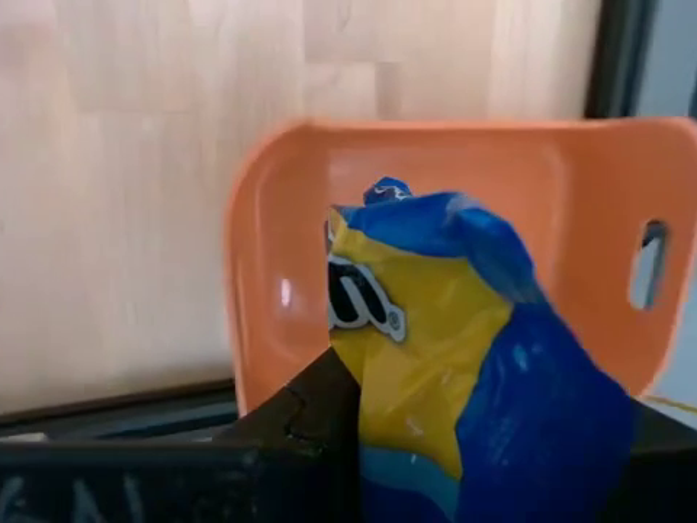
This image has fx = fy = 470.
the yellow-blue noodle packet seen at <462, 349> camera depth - 0.067 meters
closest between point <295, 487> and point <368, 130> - point <295, 487>
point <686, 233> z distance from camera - 0.194 meters
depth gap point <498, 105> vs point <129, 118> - 0.041 meters
